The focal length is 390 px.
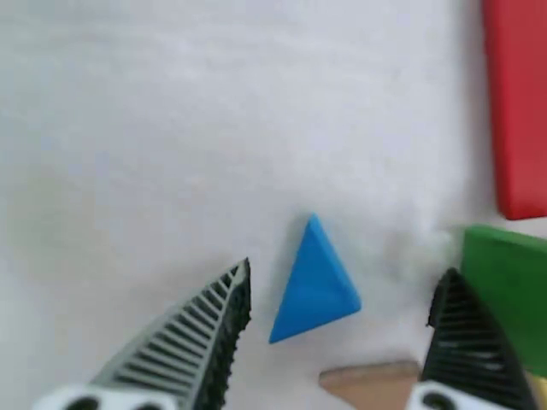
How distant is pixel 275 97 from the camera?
0.115 metres

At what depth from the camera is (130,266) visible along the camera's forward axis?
14.0cm

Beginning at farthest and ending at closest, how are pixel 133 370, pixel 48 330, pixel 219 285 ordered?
pixel 48 330 > pixel 219 285 > pixel 133 370

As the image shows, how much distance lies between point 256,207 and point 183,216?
0.085ft

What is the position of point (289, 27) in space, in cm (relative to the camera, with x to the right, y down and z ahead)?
(0.4, -5.0, 10.8)

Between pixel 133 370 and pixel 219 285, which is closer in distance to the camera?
pixel 133 370

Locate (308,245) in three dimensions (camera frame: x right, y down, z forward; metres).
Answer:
(0.011, 0.012, 0.118)

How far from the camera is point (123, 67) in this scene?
120 millimetres

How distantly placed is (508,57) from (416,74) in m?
0.022

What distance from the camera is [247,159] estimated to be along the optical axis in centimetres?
12.1

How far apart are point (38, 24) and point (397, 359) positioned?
0.523 ft

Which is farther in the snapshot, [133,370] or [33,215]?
[33,215]

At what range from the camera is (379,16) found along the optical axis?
10.4cm

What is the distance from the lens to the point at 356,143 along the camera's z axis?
11.4cm

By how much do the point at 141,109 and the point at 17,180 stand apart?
5.6 cm

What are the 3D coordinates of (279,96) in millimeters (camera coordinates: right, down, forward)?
(2, -32, 114)

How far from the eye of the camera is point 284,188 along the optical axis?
0.401 ft

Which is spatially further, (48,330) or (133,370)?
(48,330)

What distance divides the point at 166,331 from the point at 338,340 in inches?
2.59

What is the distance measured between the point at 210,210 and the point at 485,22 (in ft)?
0.310

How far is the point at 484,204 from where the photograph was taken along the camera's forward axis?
4.44 inches

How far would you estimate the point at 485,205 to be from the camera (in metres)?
0.113

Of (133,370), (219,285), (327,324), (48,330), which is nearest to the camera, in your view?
(133,370)
